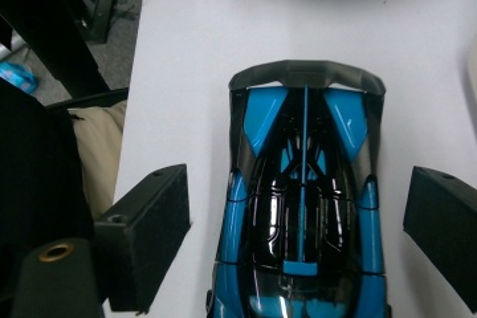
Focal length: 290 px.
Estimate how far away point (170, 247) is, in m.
0.08
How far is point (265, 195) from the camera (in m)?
0.11
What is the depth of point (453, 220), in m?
0.07
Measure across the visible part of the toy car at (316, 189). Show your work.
Actual size ≈ 6.0 cm
Edges: (228, 189), (376, 189)
Size in the image = 376 − 228 = 148 px
